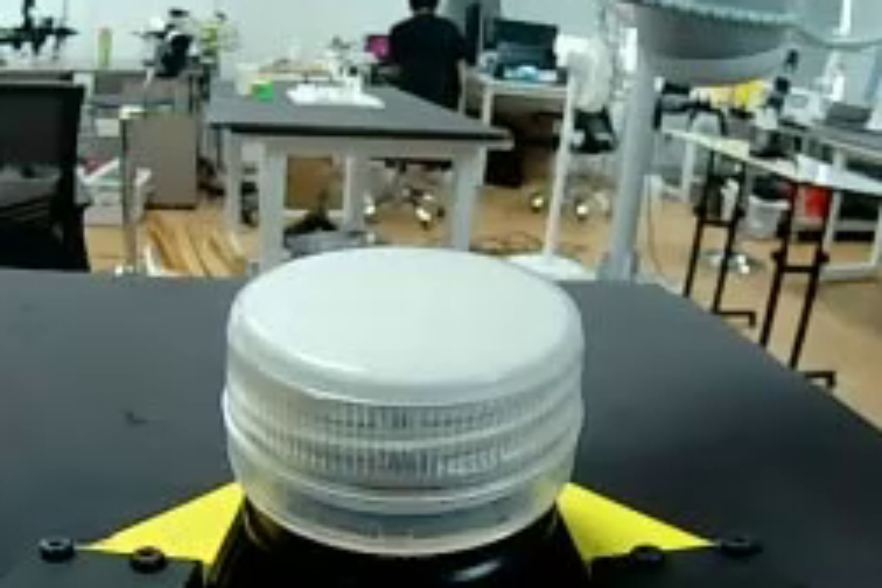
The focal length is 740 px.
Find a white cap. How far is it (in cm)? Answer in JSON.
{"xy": [400, 383], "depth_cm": 7.0}
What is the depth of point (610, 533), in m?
0.088
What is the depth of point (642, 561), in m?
0.080
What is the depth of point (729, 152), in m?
2.267
